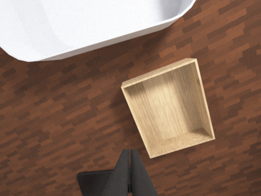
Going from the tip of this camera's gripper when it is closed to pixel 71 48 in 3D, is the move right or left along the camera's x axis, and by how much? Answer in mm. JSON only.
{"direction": "left", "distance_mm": 79}

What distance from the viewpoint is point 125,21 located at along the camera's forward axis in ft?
0.770

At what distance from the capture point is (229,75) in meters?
0.263

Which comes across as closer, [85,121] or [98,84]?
[98,84]

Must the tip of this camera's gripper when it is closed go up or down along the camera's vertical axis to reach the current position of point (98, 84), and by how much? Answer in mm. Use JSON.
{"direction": "up", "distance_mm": 74}

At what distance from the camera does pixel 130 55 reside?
0.835ft

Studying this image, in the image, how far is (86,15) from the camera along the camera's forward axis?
23.3 centimetres

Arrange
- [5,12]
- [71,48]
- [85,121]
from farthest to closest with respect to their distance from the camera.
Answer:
[85,121], [5,12], [71,48]

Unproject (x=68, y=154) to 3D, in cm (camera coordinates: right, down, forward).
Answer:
(-14.7, 13.3, 32.3)

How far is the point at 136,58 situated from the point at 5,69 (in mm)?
254

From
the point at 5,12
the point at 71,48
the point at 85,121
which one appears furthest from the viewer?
the point at 85,121

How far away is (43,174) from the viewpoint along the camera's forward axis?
0.342 meters

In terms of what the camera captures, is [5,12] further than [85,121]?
No

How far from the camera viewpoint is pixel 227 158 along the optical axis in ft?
1.048

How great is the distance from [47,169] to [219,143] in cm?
41.2

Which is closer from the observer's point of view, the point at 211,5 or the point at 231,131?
the point at 211,5

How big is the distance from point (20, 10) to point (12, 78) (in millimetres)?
126

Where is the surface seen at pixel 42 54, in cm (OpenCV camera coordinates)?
(-16.2, -8.0, 25.3)

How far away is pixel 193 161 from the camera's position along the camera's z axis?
0.323 metres

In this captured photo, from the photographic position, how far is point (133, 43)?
0.814 ft

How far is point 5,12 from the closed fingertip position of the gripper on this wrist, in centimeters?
27.7

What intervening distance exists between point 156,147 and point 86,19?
0.906ft

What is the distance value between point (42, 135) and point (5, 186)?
20.0 centimetres

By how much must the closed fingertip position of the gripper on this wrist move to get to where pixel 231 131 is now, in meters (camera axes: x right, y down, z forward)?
(0.221, 0.026, 0.180)

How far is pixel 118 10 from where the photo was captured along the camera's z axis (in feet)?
0.755

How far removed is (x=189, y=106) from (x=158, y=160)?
5.83 inches

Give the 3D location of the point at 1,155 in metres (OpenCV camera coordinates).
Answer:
(-0.309, 0.138, 0.327)
